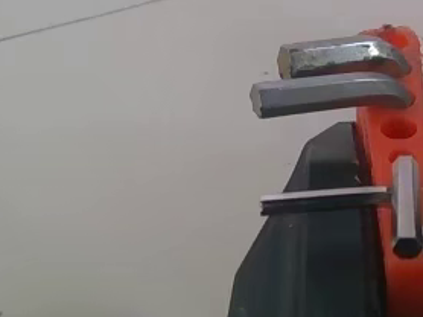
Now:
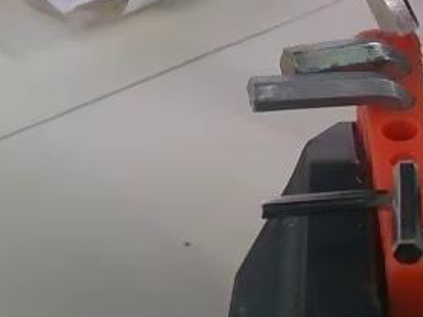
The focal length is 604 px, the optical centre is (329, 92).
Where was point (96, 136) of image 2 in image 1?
[208, 6]
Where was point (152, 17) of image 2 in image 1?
out of view
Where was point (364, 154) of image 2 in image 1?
on the gripper
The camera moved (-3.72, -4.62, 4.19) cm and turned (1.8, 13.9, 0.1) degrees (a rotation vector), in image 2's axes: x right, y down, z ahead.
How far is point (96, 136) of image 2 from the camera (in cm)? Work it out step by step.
In image 1: (208, 6)
Lens distortion: small
With the camera's turn undone = (208, 6) rotated by (-1.8, -13.9, -0.1) degrees = (45, 19)
Parallax in y = 19 - 136 = -117 px
Pixels from centre = 19 - 92 = -73 px
Depth = (focal length · move down - pixels from centre · move ahead) / parallax = (604 · (-4.62) - (-73) · 4.19) / (-117) = (-2790.48 - (-305.87)) / (-117) = -2484.61 / (-117) = 21.2 cm
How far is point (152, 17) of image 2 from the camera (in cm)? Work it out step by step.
In image 1: out of view, so can't triangulate
Estimated depth ≈ 30.9 cm
